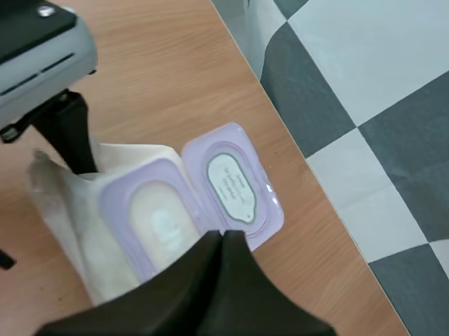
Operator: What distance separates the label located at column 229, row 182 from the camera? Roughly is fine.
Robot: Approx. 30cm.
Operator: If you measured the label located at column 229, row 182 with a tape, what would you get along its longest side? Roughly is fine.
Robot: Approx. 7cm.
